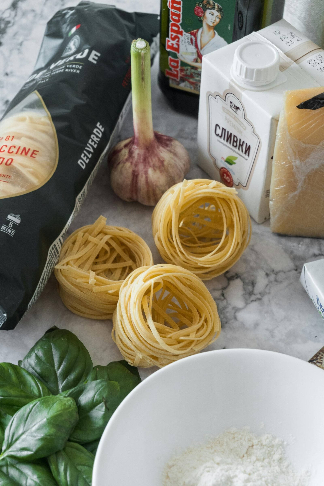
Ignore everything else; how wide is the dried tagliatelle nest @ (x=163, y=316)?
I'd put it at 2.5 inches.

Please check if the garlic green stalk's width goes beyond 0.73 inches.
yes

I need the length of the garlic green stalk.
About 4.5 inches, I think.

